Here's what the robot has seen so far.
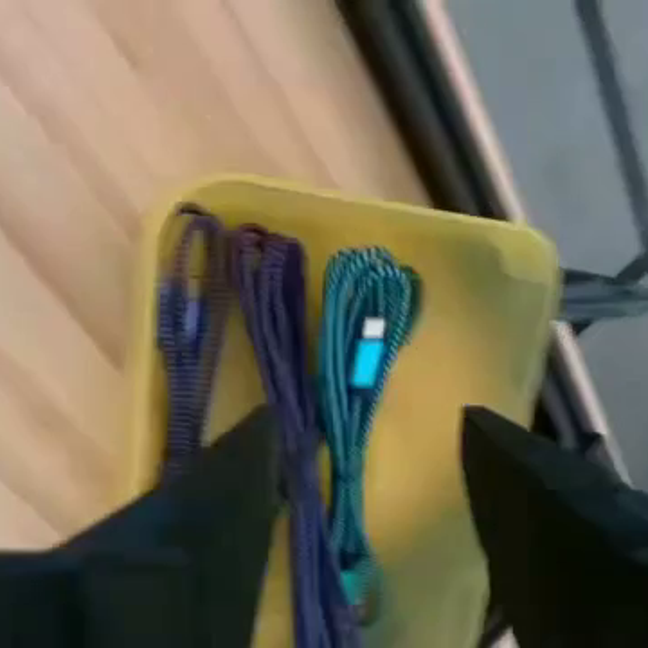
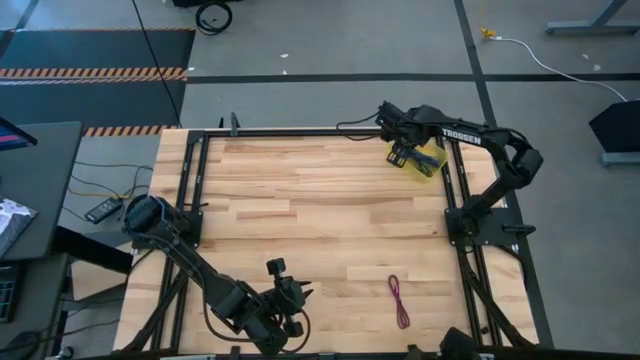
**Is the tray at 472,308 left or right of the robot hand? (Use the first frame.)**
right

